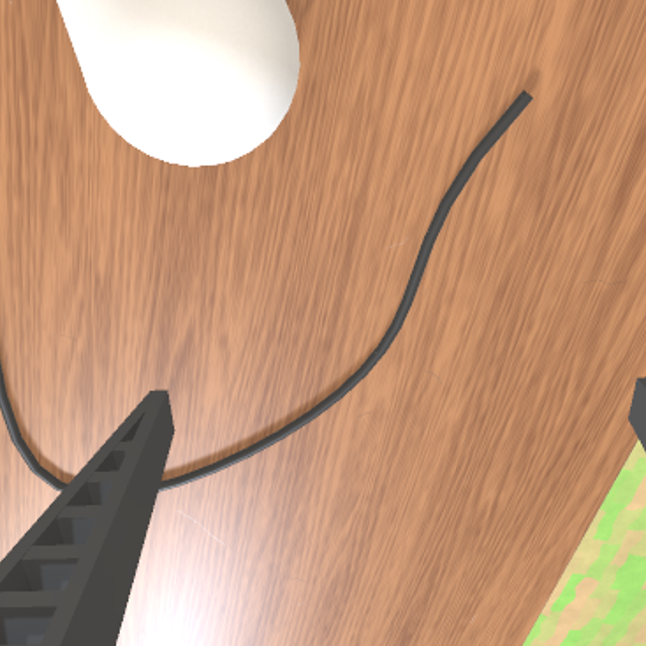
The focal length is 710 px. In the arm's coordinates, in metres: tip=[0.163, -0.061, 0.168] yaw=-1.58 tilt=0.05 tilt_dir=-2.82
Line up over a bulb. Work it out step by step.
Bulb: at (161, 25)
Spot straight below the gripper: (364, 168)
Error right in the picture ≈ -0.048 m
Error up in the picture ≈ 0.054 m
Picture right, in the arm's axes = (cos(yaw), sin(yaw)) = (cos(-1.58), sin(-1.58)) = (-0.009, -1.000)
Picture up, in the arm's axes = (-sin(yaw), cos(yaw)) = (1.000, -0.009)
Move = error right × picture right + error up × picture up = -0.048 × (-0.009, -1.000) + 0.054 × (1.000, -0.009) = (0.054, 0.048) m
Goal = tip + move = (0.163, -0.061) + (0.054, 0.048) = (0.217, -0.013) m
Distance to move = √(0.054² + 0.048²) = 0.072 m
Lined up before moving (within 0.02 m)? 0.072 ≥ 0.02, so no
